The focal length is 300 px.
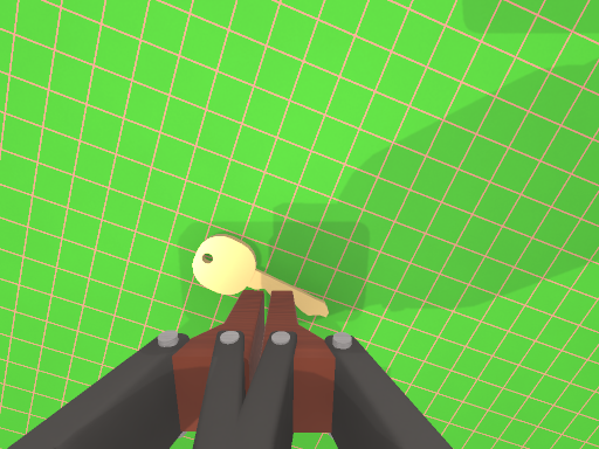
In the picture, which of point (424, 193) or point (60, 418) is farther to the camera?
point (424, 193)

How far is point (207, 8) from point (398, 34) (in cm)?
5.8

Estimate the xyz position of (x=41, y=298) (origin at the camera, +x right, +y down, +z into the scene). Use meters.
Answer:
(-0.099, 0.029, 0.117)

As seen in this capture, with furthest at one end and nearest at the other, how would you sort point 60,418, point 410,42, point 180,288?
point 180,288
point 410,42
point 60,418

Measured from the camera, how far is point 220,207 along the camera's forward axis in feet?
0.35

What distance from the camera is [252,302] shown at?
96 millimetres

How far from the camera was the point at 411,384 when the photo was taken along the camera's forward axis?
0.13m

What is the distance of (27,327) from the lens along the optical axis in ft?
0.40

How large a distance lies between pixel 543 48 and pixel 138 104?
0.420ft

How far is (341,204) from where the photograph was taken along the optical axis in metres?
0.11

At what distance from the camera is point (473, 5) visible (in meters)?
0.09

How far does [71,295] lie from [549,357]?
0.624ft

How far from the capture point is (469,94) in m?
0.10

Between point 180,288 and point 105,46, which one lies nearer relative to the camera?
point 105,46

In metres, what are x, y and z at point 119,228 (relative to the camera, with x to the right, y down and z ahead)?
(-0.065, 0.001, 0.110)

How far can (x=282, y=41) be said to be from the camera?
9.4 cm

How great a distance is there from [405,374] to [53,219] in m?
0.15

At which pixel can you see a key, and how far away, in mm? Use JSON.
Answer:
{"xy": [243, 273], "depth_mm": 111}
